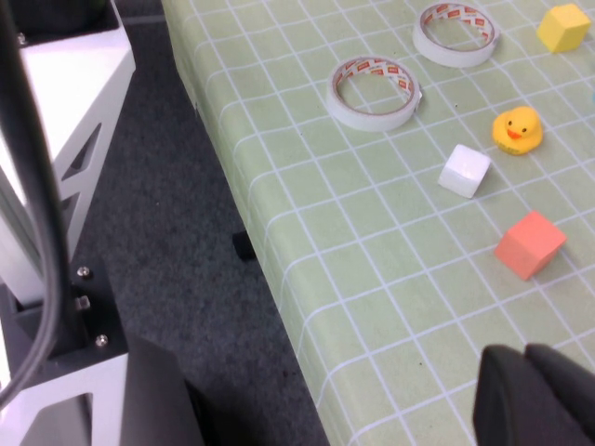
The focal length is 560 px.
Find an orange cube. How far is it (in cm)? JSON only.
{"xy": [530, 242], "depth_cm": 45.8}
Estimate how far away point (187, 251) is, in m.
1.258
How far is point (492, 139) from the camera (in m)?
0.562
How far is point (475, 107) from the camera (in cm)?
58.4
